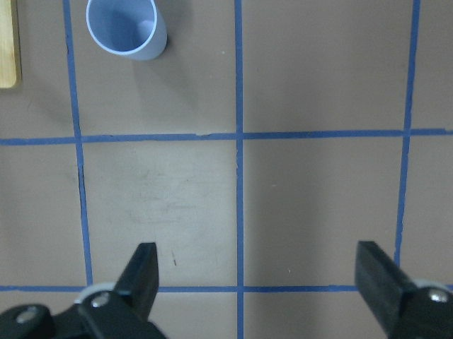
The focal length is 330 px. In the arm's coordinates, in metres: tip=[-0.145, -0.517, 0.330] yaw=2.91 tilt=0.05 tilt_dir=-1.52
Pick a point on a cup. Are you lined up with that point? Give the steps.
Cup: pixel (128, 27)
Spot straight below the gripper: (249, 160)
Error right in the image ≈ -0.162 m
Error up in the image ≈ 0.187 m
Image right, in the arm's axes = (cos(yaw), sin(yaw)) = (cos(2.91), sin(2.91)) = (-0.973, 0.230)
Image up, in the arm's axes = (-sin(yaw), cos(yaw)) = (-0.230, -0.973)
Move = error right · image right + error up · image up = -0.162 · (-0.973, 0.230) + 0.187 · (-0.230, -0.973) = (0.115, -0.219) m
Goal = tip + move = (-0.145, -0.517) + (0.115, -0.219) = (-0.030, -0.736) m
Length of the move = √(0.115² + (-0.219)²) = 0.247 m
Lined up (within 0.02 m)? 0.247 ≥ 0.02, so no
